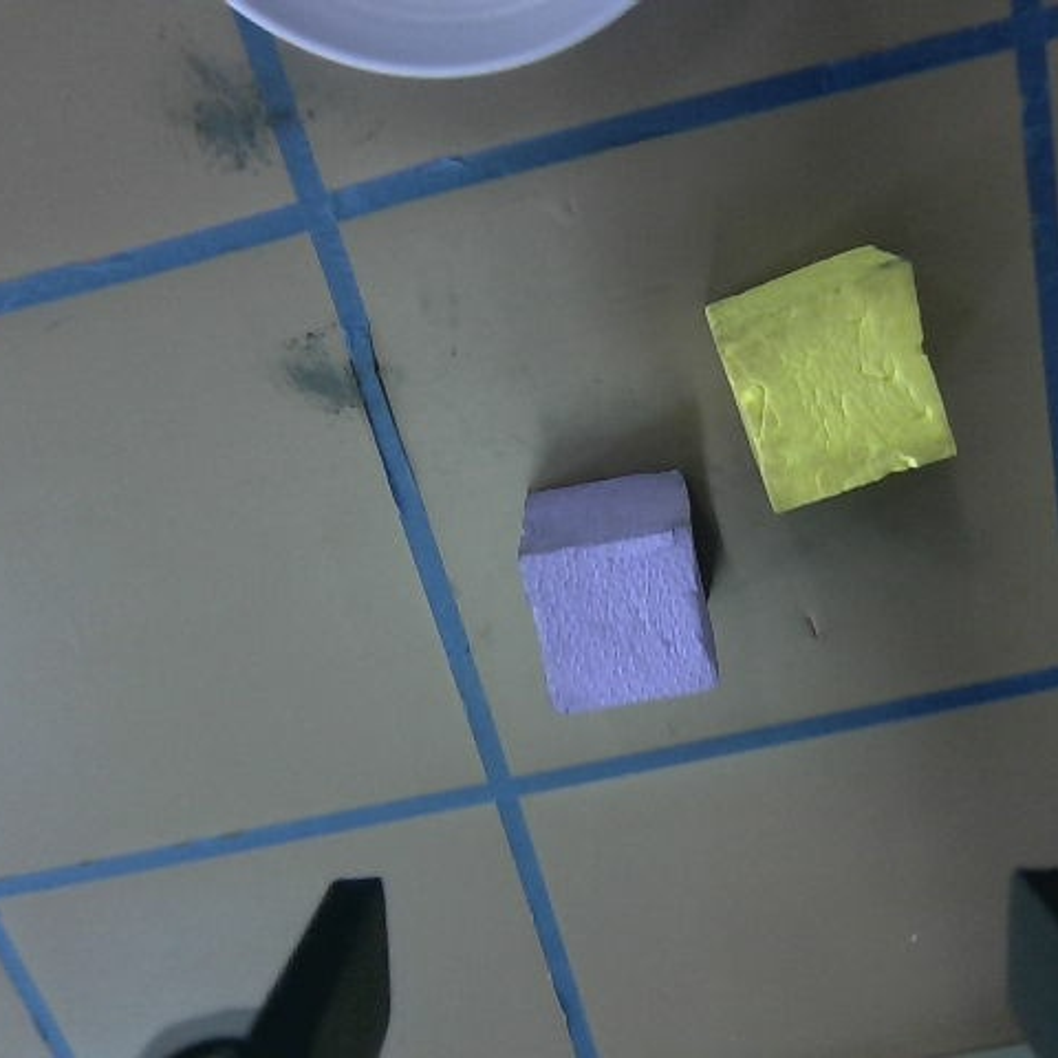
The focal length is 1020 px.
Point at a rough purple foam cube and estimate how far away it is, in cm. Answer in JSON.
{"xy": [611, 578], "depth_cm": 32.5}
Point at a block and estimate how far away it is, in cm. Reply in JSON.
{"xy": [832, 380], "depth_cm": 30.7}
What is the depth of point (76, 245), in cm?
35.1
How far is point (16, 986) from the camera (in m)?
0.465
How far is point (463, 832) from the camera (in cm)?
43.4
